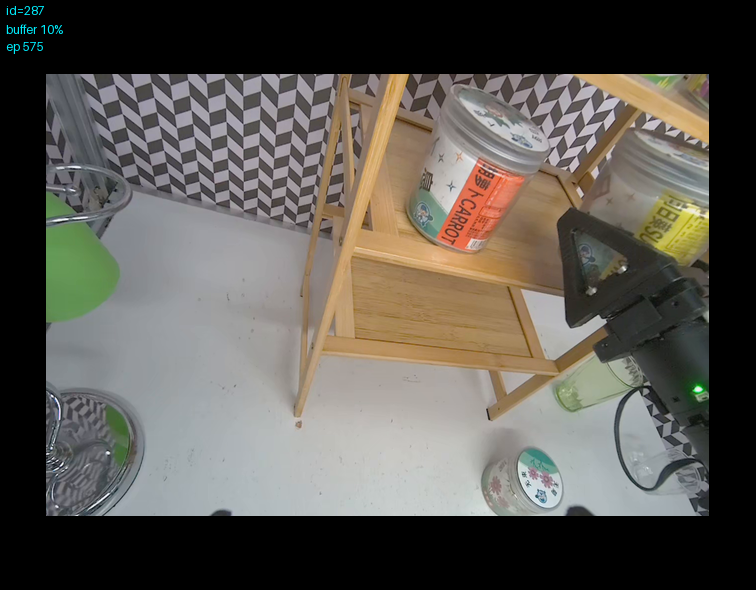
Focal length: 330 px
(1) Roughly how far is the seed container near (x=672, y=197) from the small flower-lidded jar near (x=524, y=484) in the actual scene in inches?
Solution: Roughly 14.1 in
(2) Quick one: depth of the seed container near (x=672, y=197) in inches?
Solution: Roughly 9.0 in
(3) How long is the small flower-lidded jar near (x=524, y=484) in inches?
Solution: Roughly 4.4 in
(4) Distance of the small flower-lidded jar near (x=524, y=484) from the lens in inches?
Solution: Roughly 17.7 in
